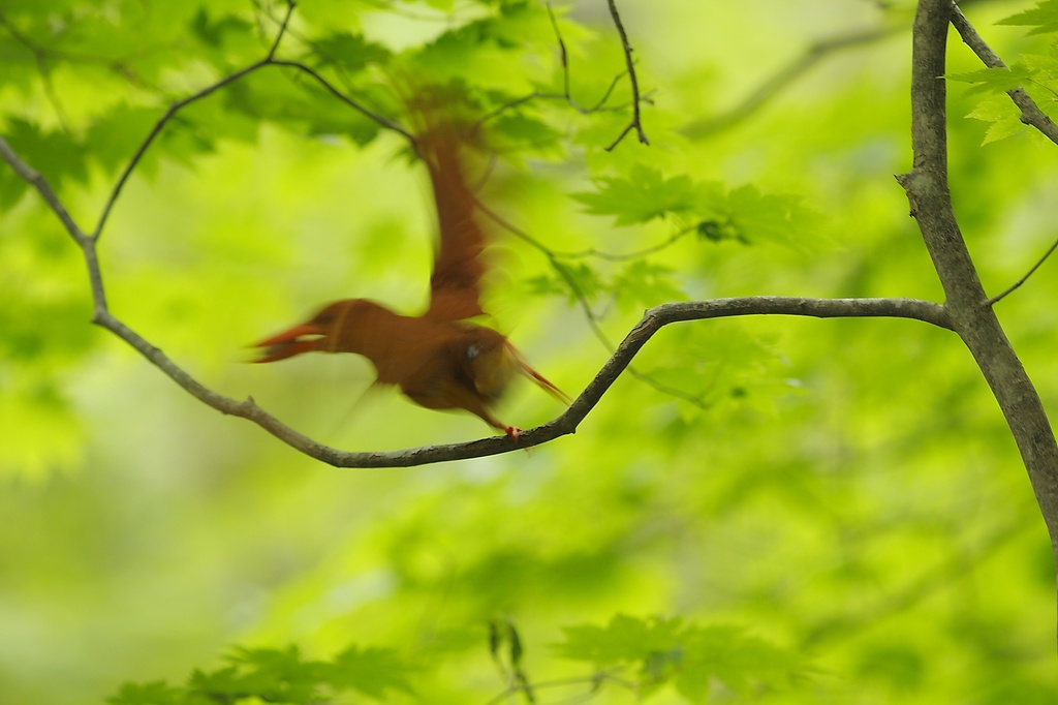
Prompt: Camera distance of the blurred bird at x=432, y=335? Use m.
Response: Depth: 0.958 metres.

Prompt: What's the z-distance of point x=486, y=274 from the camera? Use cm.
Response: Close to 106.0 centimetres.

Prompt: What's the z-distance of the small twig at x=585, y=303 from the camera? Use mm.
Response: Approximately 1172 millimetres.

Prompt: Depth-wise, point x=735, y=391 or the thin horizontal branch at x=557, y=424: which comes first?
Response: Closer: the thin horizontal branch at x=557, y=424

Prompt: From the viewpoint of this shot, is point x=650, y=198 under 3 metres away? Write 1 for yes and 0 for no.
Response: 1

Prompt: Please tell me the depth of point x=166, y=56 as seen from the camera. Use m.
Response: Looks like 1.381 metres.

